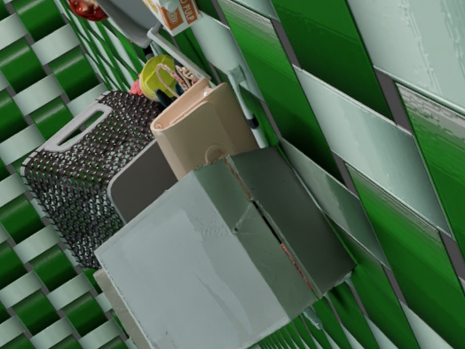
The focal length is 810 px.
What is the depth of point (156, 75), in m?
1.258
